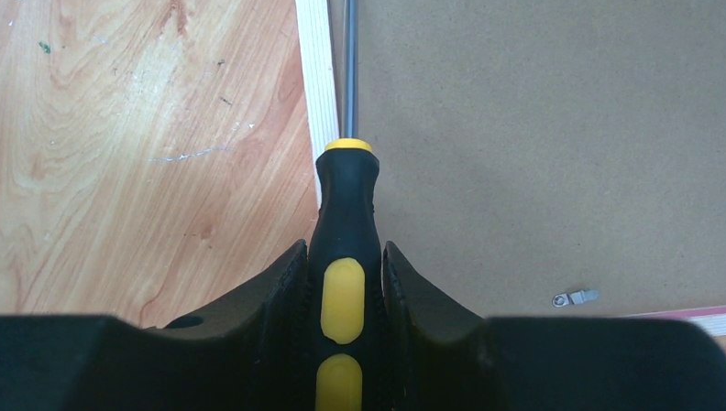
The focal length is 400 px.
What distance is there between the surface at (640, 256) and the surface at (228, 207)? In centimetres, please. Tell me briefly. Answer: Close to 23.2 cm.
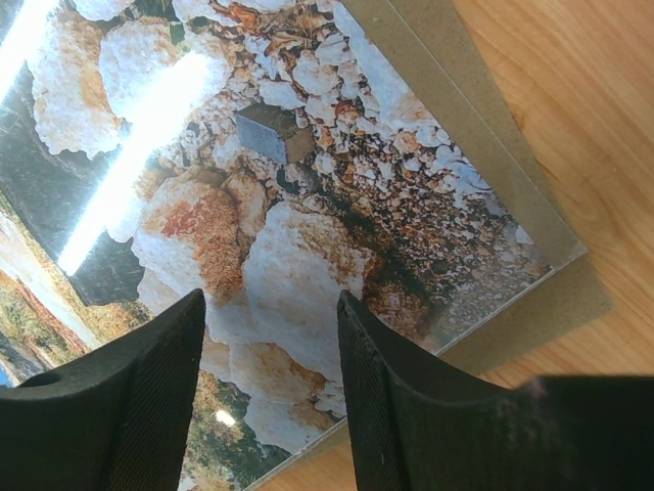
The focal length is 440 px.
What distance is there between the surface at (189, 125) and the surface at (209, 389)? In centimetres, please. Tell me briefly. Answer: Close to 9.6 cm.
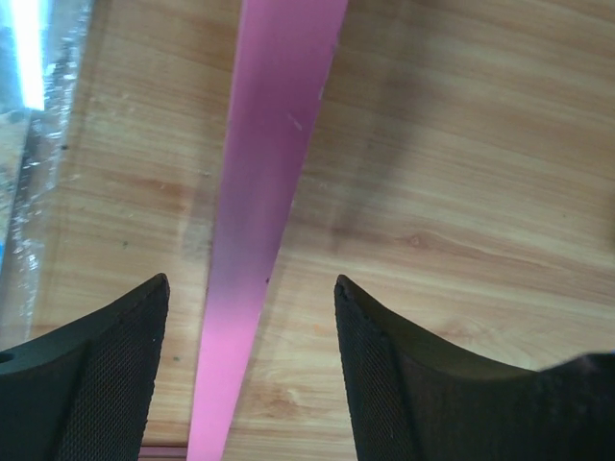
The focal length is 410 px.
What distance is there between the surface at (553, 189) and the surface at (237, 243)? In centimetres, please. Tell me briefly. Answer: Close to 11.5 cm.
